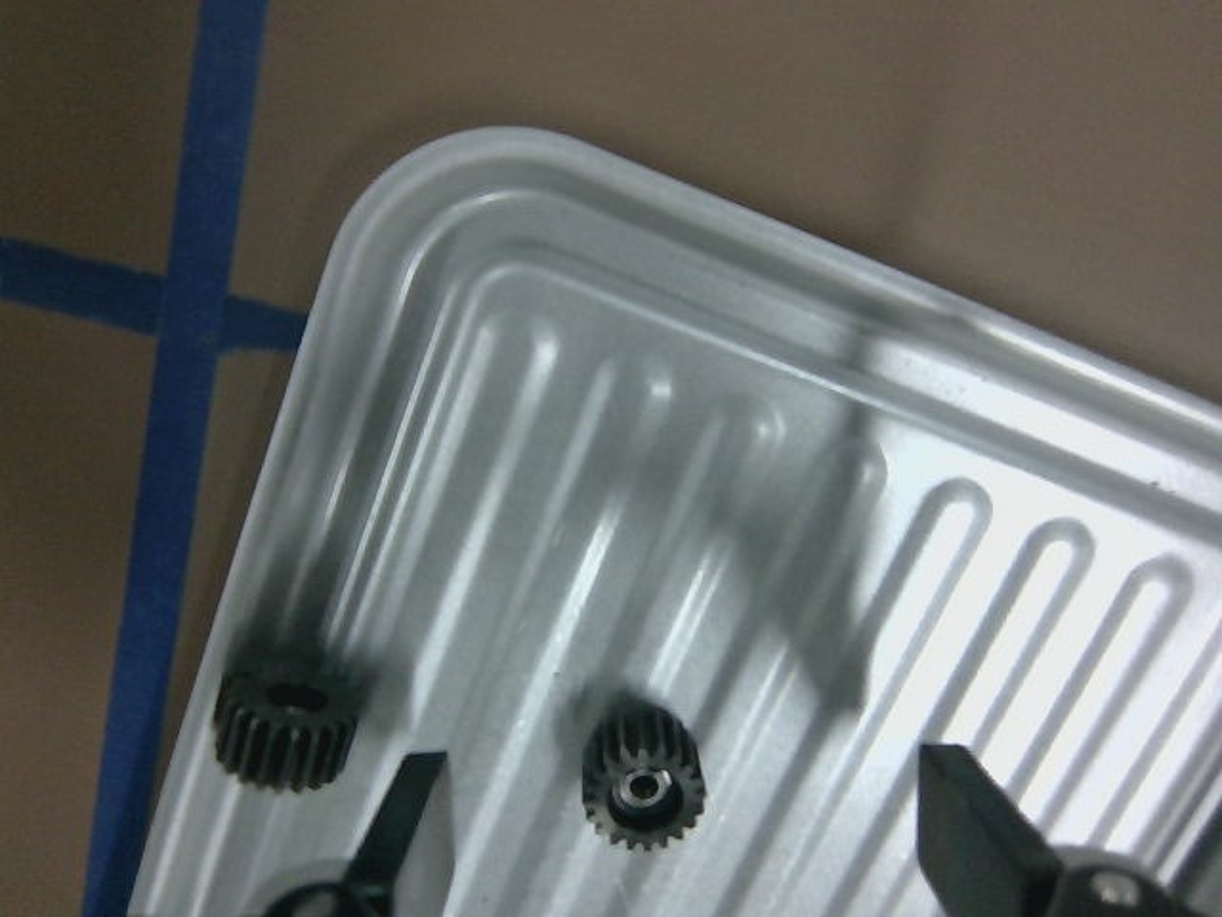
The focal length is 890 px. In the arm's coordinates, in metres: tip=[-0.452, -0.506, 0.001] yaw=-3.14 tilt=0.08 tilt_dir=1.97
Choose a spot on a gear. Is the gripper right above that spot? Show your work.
Gear: pixel (642, 782)
Where the gripper would land: (680, 778)
Gap right in the image ≈ -0.007 m
Gap up in the image ≈ 0.002 m
Image right, in the arm's axes = (cos(yaw), sin(yaw)) = (cos(-3.14), sin(-3.14)) = (-1.000, -0.002)
Image up, in the arm's axes = (-sin(yaw), cos(yaw)) = (0.002, -1.000)
Move = gap right · image right + gap up · image up = -0.007 · (-1.000, -0.002) + 0.002 · (0.002, -1.000) = (0.007, -0.002) m
Goal = tip + move = (-0.452, -0.506) + (0.007, -0.002) = (-0.445, -0.508) m
Distance to move = √(0.007² + (-0.002)²) = 0.007 m
Lined up (within 0.02 m)? 0.007 < 0.02, so yes
